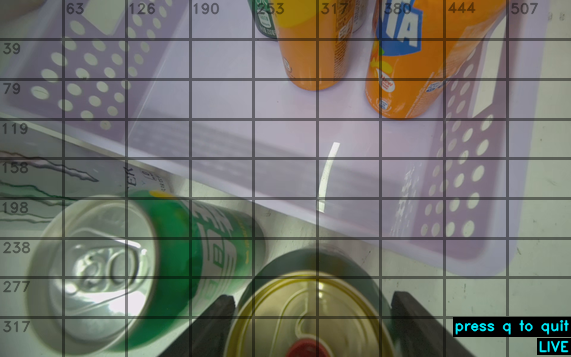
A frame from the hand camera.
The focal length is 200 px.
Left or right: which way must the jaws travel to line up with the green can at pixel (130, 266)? Left
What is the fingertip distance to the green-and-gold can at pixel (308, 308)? 33 millimetres
